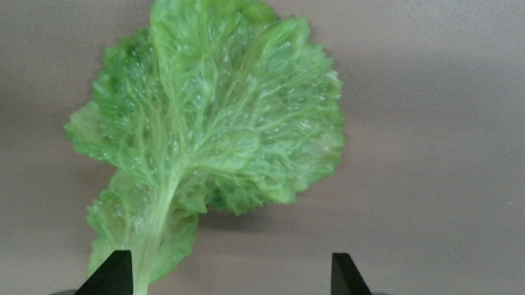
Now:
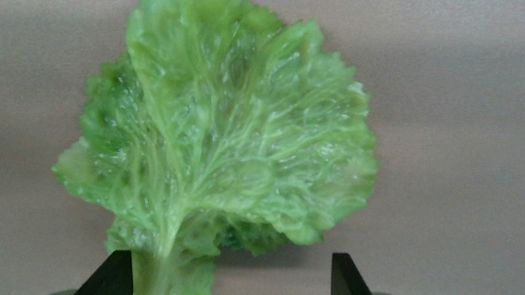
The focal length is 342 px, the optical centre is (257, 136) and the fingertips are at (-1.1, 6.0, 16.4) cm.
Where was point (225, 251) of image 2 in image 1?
[211, 210]
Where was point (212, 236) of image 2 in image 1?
[202, 196]
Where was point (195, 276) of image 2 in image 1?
[182, 233]
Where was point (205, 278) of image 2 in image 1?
[189, 236]
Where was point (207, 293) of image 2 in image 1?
[189, 250]
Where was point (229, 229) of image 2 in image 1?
[216, 191]
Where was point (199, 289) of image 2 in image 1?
[183, 246]
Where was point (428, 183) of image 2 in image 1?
[385, 160]
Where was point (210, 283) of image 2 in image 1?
[193, 241]
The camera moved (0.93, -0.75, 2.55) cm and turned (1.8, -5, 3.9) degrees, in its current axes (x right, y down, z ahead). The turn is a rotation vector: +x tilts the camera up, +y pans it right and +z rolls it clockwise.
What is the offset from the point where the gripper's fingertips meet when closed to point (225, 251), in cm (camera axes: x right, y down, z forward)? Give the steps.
In image 1: (211, 210)
Lens distortion: small
Without the rotation = (211, 210) rotated by (-1.8, 5, -3.9) degrees = (246, 223)
Parallax in y = 223 − 251 = -28 px
Pixels from centre = 223 − 136 = 87 px
Depth = (focal length × move down − pixels from centre × move ahead) / parallax = (342 × (-0.75) − 87 × 2.55) / (-28) = (-256.5 − 221.85) / (-28) = -478.35 / (-28) = 17.1 cm
Right of the camera = (x − centre x) × depth / focal length = (225 − 257) × 17.1 / 342 = -1.6 cm
Down from the camera = (y − centre y) × depth / focal length = (251 − 136) × 17.1 / 342 = 5.8 cm
Offset = (right, down, depth) − fingertips = (-1.6, 5.8, 17.1) − (-1.1, 6.0, 16.4) = (-0.5, -0.2, 0.7) cm
Between the fingers? maybe
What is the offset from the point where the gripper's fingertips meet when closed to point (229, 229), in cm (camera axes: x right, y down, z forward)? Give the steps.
In image 1: (216, 191)
Lens distortion: small
Without the rotation = (216, 191) rotated by (-1.8, 5, -3.9) degrees = (250, 203)
Parallax in y = 203 − 229 = -26 px
Pixels from centre = 203 − 136 = 67 px
Depth = (focal length × move down − pixels from centre × move ahead) / parallax = (342 × (-0.75) − 67 × 2.55) / (-26) = (-256.5 − 170.85) / (-26) = -427.35 / (-26) = 16.4 cm
Right of the camera = (x − centre x) × depth / focal length = (229 − 257) × 16.4 / 342 = -1.3 cm
Down from the camera = (y − centre y) × depth / focal length = (229 − 136) × 16.4 / 342 = 4.5 cm
Offset = (right, down, depth) − fingertips = (-1.3, 4.5, 16.4) − (-1.1, 6.0, 16.4) = (-0.2, -1.5, 0.0) cm
Between the fingers? maybe
